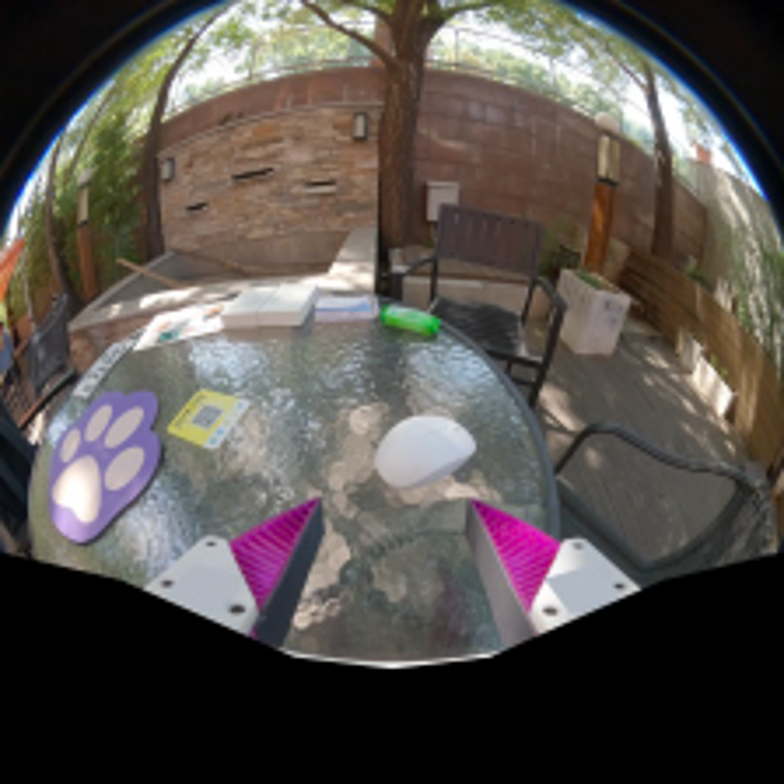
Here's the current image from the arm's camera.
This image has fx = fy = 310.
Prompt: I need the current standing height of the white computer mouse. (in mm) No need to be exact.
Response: 38 millimetres

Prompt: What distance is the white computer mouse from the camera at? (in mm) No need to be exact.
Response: 252 millimetres

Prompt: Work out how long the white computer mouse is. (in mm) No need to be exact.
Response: 81 millimetres

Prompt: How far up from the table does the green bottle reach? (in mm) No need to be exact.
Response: 24 millimetres

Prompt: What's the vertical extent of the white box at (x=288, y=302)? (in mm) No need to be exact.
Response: 30 millimetres

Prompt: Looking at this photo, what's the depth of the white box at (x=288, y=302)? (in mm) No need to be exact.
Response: 484 millimetres

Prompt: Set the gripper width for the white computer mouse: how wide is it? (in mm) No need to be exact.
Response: 55 millimetres

